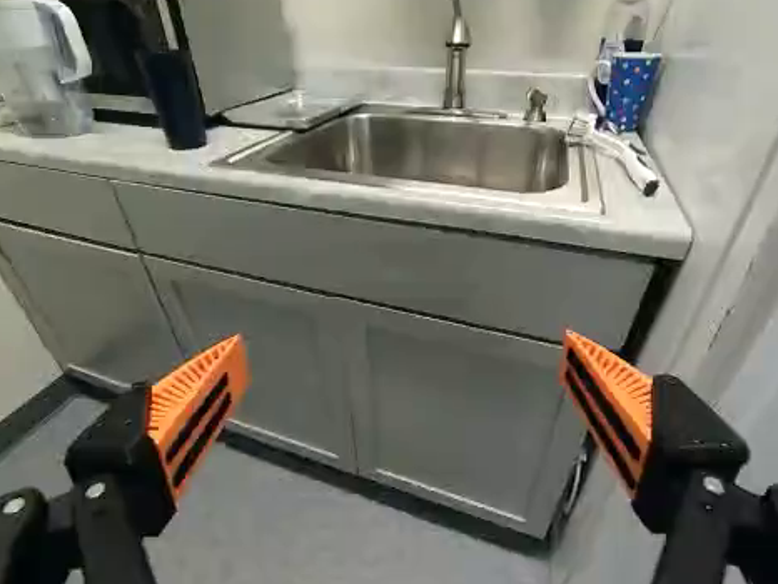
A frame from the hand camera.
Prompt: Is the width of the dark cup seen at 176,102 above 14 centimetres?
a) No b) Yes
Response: a

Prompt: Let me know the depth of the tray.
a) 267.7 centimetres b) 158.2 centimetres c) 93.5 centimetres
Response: c

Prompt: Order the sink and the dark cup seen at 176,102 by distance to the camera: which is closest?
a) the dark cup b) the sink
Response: a

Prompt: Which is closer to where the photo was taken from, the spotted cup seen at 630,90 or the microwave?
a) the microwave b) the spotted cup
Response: b

